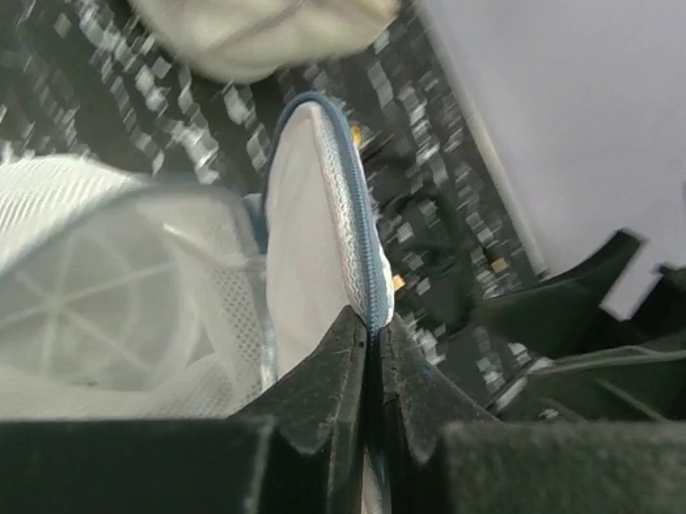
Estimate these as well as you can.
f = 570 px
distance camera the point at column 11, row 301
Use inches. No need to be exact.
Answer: About 11 in
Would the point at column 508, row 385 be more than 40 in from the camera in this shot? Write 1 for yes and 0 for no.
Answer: 0
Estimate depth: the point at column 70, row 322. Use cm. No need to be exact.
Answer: About 29 cm
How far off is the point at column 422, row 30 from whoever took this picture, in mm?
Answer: About 698 mm
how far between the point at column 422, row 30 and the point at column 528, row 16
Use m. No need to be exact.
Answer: About 0.13 m
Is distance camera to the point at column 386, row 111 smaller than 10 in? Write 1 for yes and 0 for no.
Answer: 0
